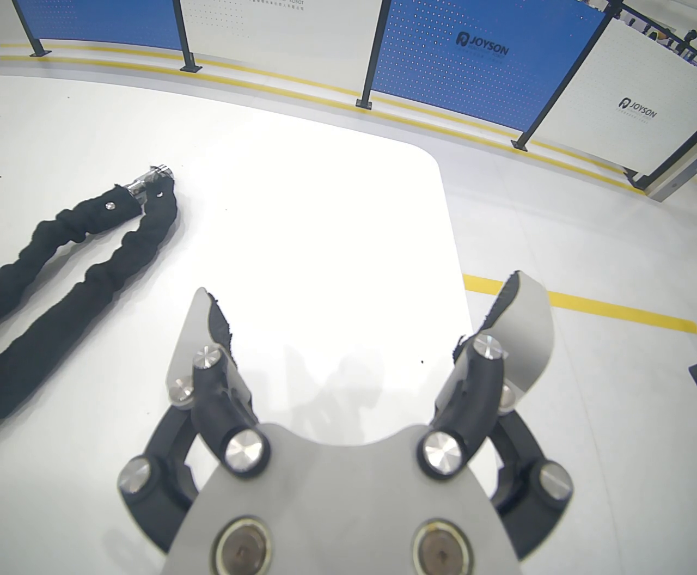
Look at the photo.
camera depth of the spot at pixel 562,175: 7 feet
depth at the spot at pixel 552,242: 5 feet
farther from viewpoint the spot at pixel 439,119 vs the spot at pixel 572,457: the spot at pixel 439,119
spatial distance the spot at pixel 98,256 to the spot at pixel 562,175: 9 feet
